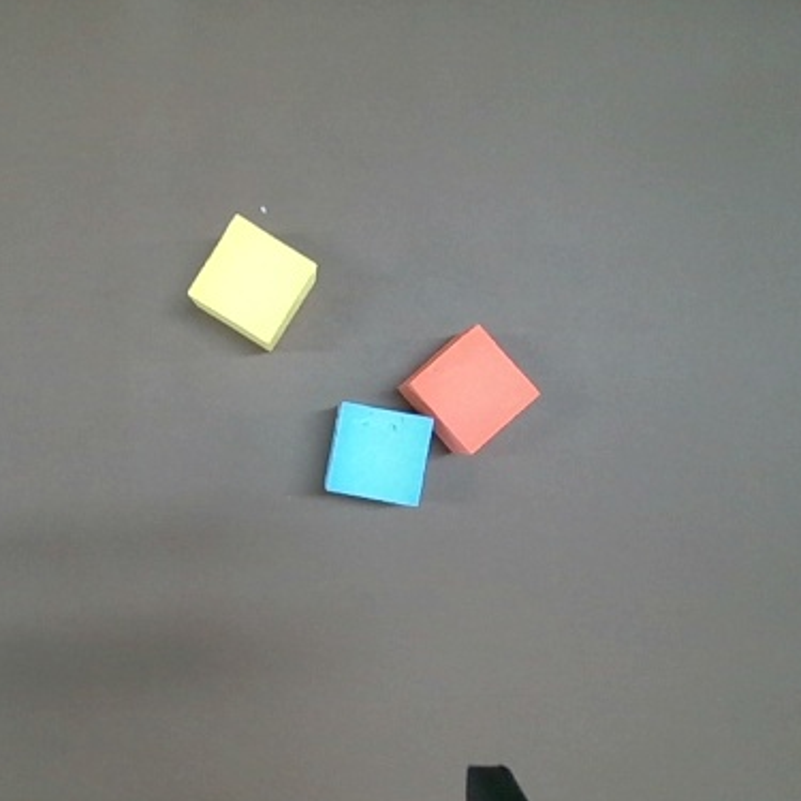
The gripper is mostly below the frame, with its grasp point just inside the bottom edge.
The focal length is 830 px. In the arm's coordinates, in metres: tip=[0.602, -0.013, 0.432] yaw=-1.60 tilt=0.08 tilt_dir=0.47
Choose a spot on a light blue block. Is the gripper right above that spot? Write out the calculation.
Light blue block: at (381, 447)
Spot straight below the gripper: (282, 539)
Offset right in the image ≈ 0.066 m
Offset up in the image ≈ 0.065 m
Image right, in the arm's axes = (cos(yaw), sin(yaw)) = (cos(-1.60), sin(-1.60)) = (-0.029, -1.000)
Image up, in the arm's axes = (-sin(yaw), cos(yaw)) = (1.000, -0.029)
Move = offset right × image right + offset up × image up = 0.066 × (-0.029, -1.000) + 0.065 × (1.000, -0.029) = (0.063, -0.068) m
Goal = tip + move = (0.602, -0.013) + (0.063, -0.068) = (0.665, -0.081) m
Length of the move = √(0.063² + (-0.068)²) = 0.093 m
Lined up (within 0.02 m)? 0.093 ≥ 0.02, so no
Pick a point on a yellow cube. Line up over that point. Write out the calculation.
Yellow cube: at (253, 285)
Spot straight below the gripper: (282, 539)
Offset right in the image ≈ -0.015 m
Offset up in the image ≈ 0.170 m
Image right, in the arm's axes = (cos(yaw), sin(yaw)) = (cos(-1.60), sin(-1.60)) = (-0.029, -1.000)
Image up, in the arm's axes = (-sin(yaw), cos(yaw)) = (1.000, -0.029)
Move = offset right × image right + offset up × image up = -0.015 × (-0.029, -1.000) + 0.170 × (1.000, -0.029) = (0.170, 0.010) m
Goal = tip + move = (0.602, -0.013) + (0.170, 0.010) = (0.772, -0.003) m
Length of the move = √(0.170² + 0.010²) = 0.170 m
Lined up before the move (within 0.02 m)? 0.170 ≥ 0.02, so no
